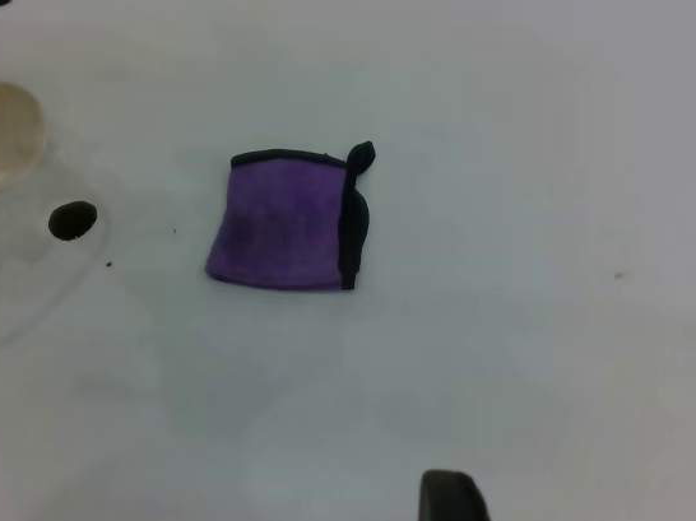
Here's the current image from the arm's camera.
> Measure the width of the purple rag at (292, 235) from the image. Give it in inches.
Approx. 4.3 in.
